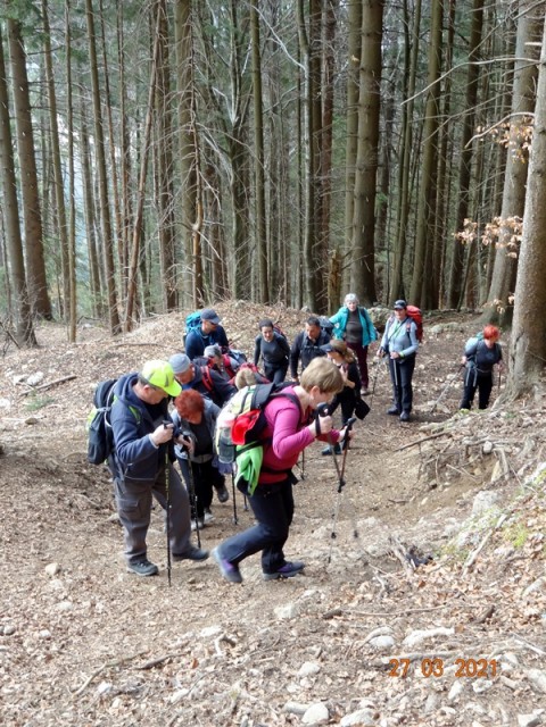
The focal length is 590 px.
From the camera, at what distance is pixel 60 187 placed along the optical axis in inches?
695

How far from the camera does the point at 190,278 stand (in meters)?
16.5

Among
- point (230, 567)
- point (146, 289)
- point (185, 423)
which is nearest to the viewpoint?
point (230, 567)

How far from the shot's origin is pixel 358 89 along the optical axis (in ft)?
50.4

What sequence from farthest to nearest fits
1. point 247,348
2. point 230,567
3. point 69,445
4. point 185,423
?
1. point 247,348
2. point 69,445
3. point 185,423
4. point 230,567

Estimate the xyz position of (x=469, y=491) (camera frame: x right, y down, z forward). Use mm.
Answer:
(1972, 1286, 5914)

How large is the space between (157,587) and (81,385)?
326 inches

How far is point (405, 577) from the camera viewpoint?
13.8 ft

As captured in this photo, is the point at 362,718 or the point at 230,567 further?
the point at 230,567

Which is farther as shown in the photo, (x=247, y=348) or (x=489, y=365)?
(x=247, y=348)

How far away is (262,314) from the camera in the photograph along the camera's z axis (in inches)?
580

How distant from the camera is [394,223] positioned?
104 ft

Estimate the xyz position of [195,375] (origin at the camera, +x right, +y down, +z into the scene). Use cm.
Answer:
(-85, 13, 641)

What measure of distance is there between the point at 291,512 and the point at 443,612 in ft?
4.47

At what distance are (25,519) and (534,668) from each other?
15.5ft

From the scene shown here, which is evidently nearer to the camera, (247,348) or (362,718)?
(362,718)

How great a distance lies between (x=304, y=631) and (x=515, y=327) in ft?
16.6

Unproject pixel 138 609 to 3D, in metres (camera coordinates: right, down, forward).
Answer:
(-1.04, 1.90, 4.54)

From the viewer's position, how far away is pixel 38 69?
22953mm

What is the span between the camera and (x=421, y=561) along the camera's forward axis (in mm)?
4434

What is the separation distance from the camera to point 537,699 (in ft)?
8.62

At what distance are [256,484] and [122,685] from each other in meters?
1.46

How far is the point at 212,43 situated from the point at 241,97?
229 cm
